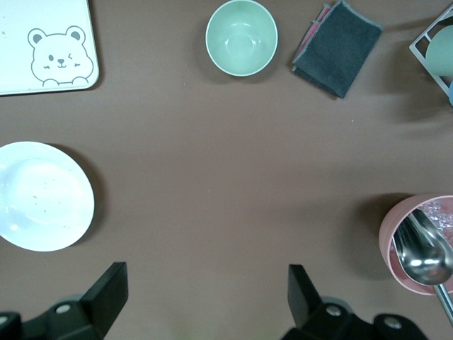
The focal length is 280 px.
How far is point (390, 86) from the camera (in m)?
0.524
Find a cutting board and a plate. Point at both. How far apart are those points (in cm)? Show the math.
Cutting board: pixel (47, 49), depth ≈ 50.2 cm
Plate: pixel (46, 190), depth ≈ 55.8 cm
Offset in the image plane ≈ 26.9 cm
Depth offset = 55.8 − 50.2 = 5.6 cm
Distance = √(offset in the image plane² + depth offset²) = √(26.9² + 5.6²) = 27.5 cm
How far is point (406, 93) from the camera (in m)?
0.527
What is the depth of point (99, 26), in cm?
49.8
